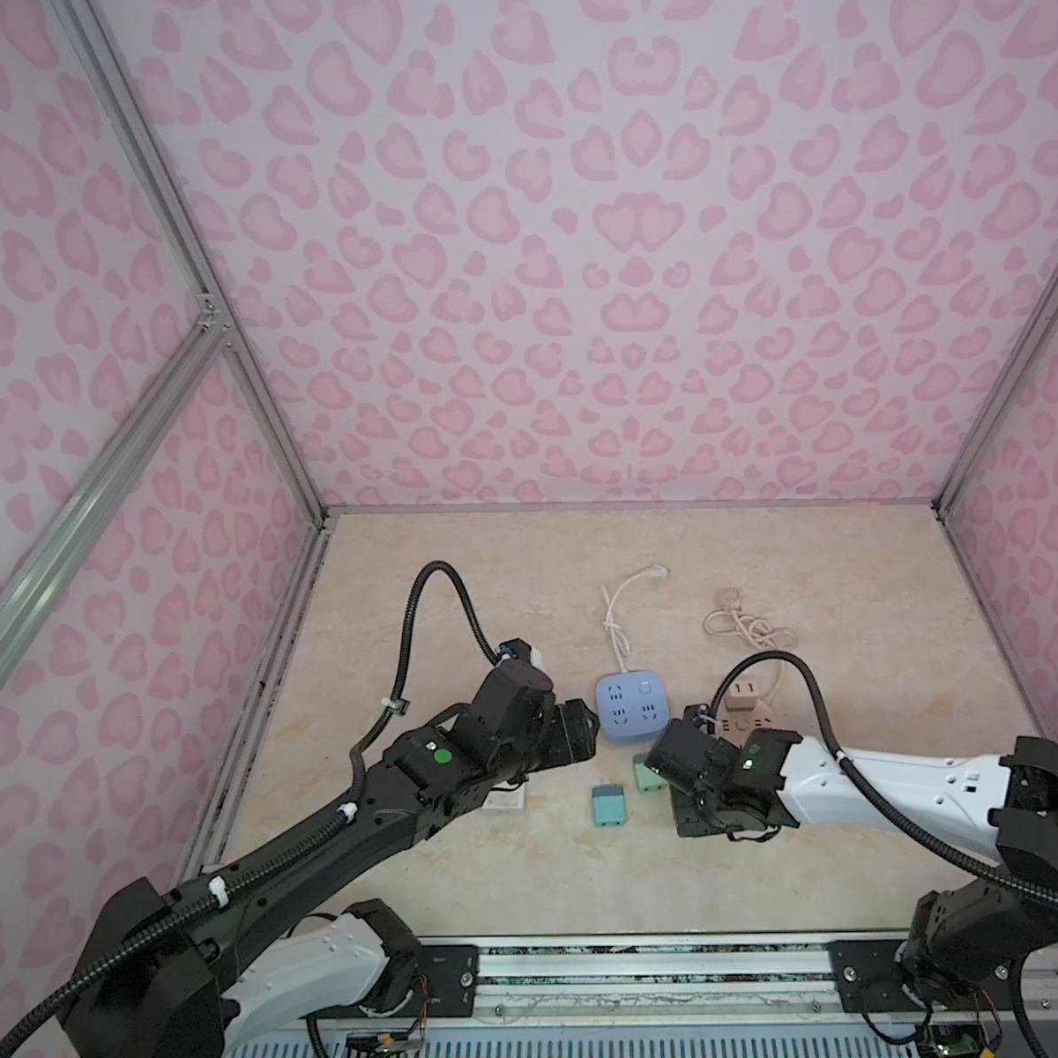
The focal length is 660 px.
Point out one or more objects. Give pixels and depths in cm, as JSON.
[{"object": "teal plug adapter", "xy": [610, 804], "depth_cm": 86.2}, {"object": "pink power strip cable", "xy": [725, 609], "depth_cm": 105.6}, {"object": "white power strip cable", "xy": [655, 571], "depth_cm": 111.2}, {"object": "aluminium base rail", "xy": [689, 988], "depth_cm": 75.1}]
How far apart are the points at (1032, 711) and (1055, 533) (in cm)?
27.4
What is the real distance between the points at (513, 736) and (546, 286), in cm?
65.0
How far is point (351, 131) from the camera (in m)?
0.806
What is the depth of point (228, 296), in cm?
93.9
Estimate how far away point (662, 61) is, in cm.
75.9
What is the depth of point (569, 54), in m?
0.755
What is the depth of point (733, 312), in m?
0.985
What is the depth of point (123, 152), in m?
0.776
